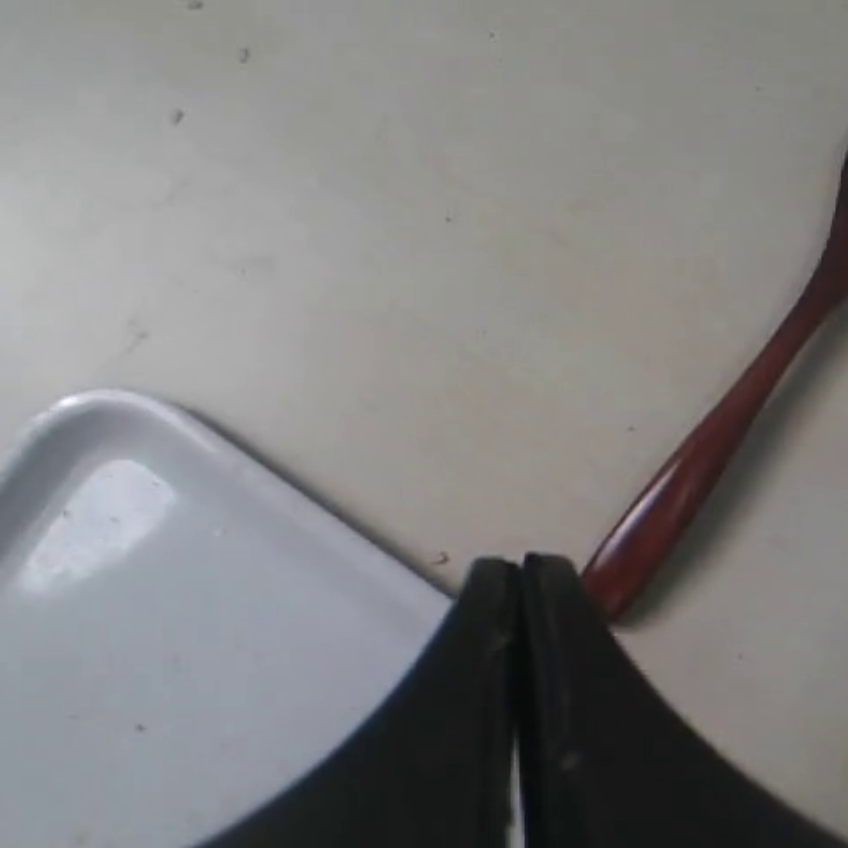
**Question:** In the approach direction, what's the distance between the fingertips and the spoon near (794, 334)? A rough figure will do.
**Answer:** 12cm

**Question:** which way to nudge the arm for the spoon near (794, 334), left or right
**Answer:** right

